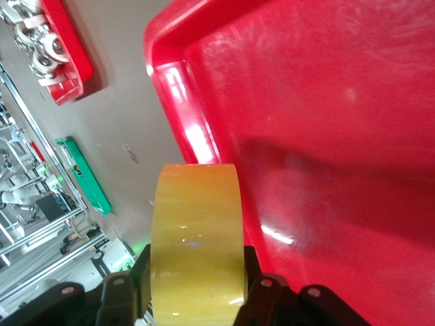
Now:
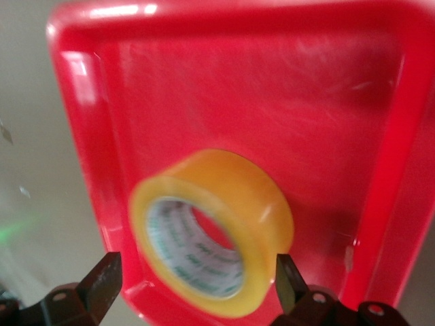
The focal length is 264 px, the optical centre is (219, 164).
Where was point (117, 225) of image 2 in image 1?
hidden
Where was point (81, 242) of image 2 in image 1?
hidden
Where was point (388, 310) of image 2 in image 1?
on the gripper
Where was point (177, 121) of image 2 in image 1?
[268, 101]
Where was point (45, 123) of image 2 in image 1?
[156, 139]
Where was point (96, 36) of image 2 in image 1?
[180, 41]
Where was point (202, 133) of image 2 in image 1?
[298, 106]
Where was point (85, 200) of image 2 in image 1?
hidden
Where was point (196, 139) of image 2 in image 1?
[292, 115]
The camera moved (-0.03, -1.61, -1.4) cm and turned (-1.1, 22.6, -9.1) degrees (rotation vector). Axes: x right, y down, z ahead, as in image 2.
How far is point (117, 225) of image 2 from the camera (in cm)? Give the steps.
Match in image 1: hidden, so can't triangulate
Depth by eye ≈ 29.1 cm
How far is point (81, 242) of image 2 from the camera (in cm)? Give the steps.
Match in image 1: hidden, so can't triangulate
Depth by eye ≈ 41.4 cm
